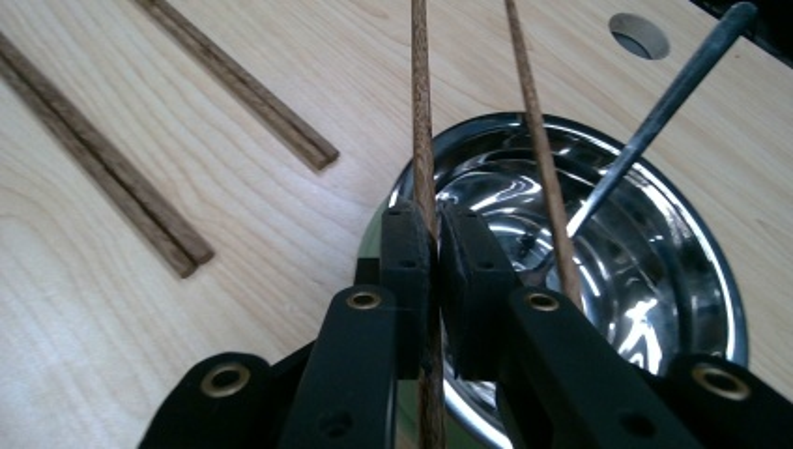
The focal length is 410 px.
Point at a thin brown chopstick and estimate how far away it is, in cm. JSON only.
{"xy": [309, 144], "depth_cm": 20.0}
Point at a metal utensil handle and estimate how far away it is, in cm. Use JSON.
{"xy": [735, 21], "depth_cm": 16.0}
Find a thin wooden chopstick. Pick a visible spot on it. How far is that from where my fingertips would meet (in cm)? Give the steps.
Where the fingertips would meet: pixel (427, 255), depth ≈ 11.2 cm
Thin wooden chopstick: pixel (182, 247), depth ≈ 16.9 cm
Forward = object depth − fingertip depth = 16.9 − 11.2 = 5.7 cm
Right of the fingertips ≈ -9.8 cm
Down from the fingertips ≈ 0.1 cm
Total distance = √(forward² + right² + down²) = √(5.7² + (-9.8)² + 0.1²) = 11.3 cm
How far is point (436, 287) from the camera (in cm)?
9.8
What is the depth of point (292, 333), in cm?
16.6
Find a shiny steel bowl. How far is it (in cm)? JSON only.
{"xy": [663, 302], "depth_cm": 16.6}
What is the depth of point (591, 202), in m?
0.173
